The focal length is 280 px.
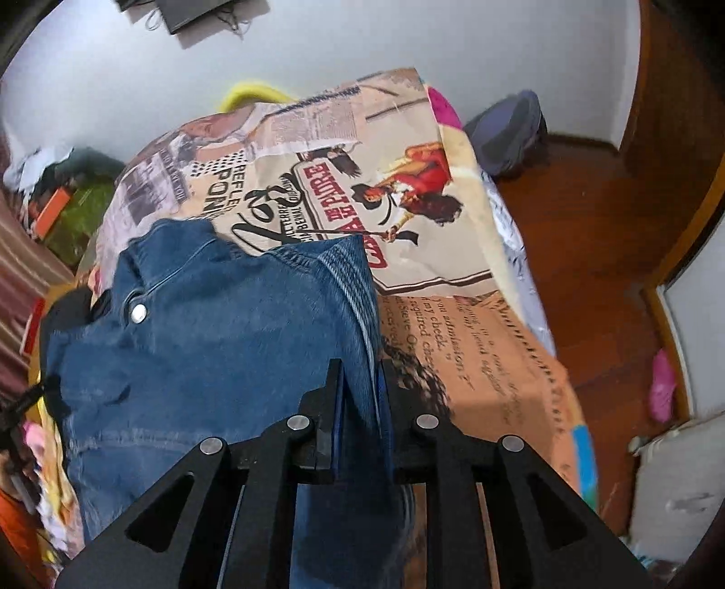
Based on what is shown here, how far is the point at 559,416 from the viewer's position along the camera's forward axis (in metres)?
0.152

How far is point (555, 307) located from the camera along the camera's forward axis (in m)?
0.715

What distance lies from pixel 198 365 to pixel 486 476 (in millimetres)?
195

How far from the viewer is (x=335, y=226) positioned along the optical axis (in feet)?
1.099

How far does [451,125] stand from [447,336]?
0.438 meters

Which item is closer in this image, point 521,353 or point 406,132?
point 521,353

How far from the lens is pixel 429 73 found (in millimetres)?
896

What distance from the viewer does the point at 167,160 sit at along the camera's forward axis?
442 mm

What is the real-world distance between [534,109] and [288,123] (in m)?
0.995

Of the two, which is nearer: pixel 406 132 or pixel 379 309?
pixel 379 309

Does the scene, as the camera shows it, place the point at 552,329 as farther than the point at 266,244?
Yes

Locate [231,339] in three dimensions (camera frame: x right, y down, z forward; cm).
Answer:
(-8.7, 2.8, 18.6)

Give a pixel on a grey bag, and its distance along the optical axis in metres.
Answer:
(512, 132), 0.838 metres

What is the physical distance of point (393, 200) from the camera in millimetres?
357

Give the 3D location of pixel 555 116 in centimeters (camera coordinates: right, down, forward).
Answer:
(111.1, -101.0, 97.7)

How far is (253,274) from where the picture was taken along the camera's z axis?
0.678 feet

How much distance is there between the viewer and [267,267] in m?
0.205

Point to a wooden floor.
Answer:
(602,236)

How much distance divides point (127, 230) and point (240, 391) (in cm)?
49.0
